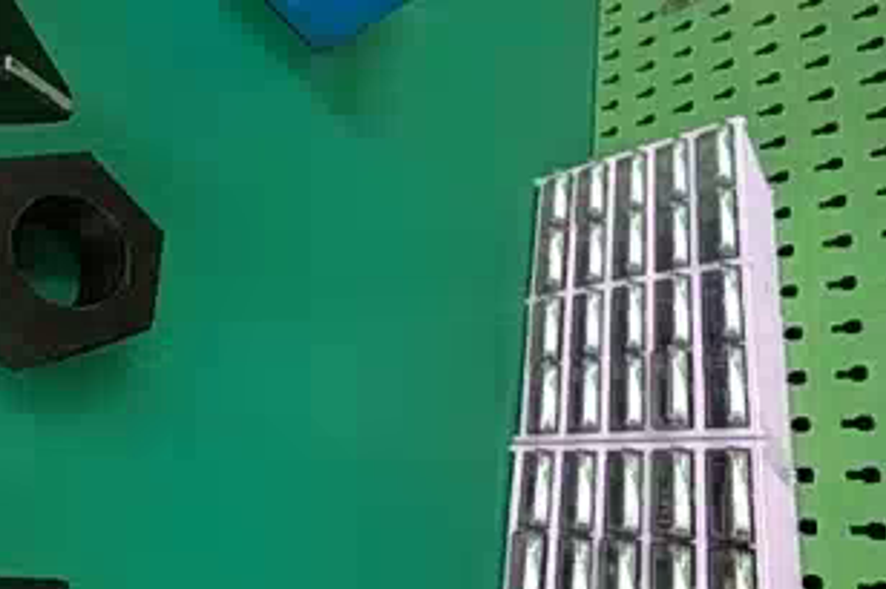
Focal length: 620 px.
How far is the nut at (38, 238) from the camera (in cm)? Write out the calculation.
Actual span ≈ 8.6 cm
Endpoints: (32, 156), (49, 362)
Span in the image = √((49 − 32)² + (362 − 156)²) = 207 px
Depth = focal length × actual span / span in the image = 620 × 8.6 / 207 = 25.8 cm
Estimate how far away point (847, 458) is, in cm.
57.7
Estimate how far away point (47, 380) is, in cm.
30.2
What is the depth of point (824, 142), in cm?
69.8
